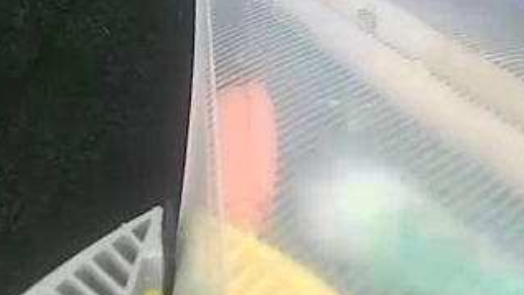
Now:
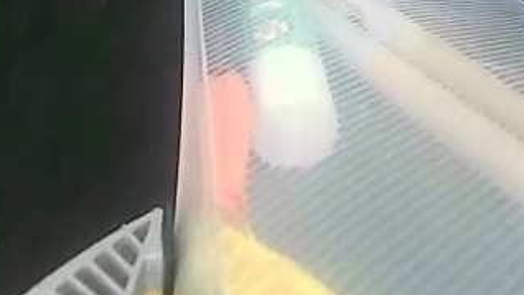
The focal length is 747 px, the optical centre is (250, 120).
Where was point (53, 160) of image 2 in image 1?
[62, 194]
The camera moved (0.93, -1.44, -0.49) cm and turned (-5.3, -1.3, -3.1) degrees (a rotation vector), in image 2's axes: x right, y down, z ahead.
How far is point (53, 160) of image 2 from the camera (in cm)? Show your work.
Same point in image 1: (62, 194)
Lens distortion: small
Corrected for the turn = (62, 194) rotated by (5.3, 1.3, 3.1) degrees = (79, 115)
Disparity in y = 115 - 160 = -45 px
Pixels from centre = 115 - 120 = -5 px
Depth = (focal length * move down - pixels from centre * move ahead) / disparity = (747 * (-1.44) - (-5) * (-0.49)) / (-45) = (-1075.68 - 2.45) / (-45) = -1078.13 / (-45) = 24.0 cm
